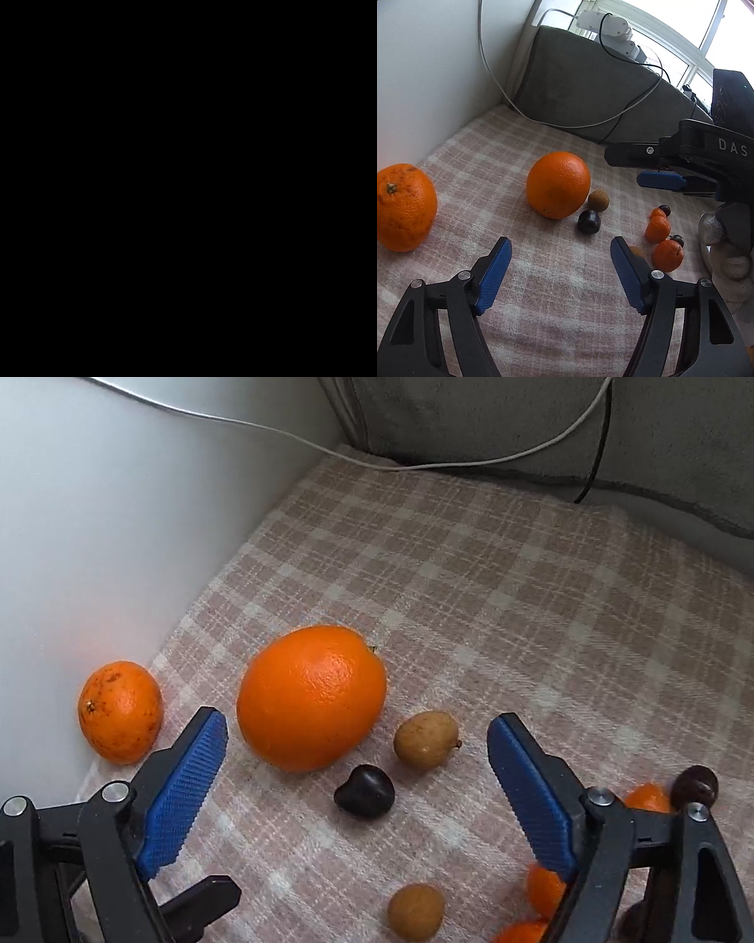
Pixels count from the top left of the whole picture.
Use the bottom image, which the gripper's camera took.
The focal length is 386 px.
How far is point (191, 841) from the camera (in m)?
0.187
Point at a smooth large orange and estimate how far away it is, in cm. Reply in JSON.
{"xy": [312, 699], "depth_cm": 15.6}
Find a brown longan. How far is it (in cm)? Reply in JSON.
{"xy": [427, 740], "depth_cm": 15.7}
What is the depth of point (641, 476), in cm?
17.6
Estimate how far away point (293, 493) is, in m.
0.322
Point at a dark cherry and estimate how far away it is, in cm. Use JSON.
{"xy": [363, 793], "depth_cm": 15.8}
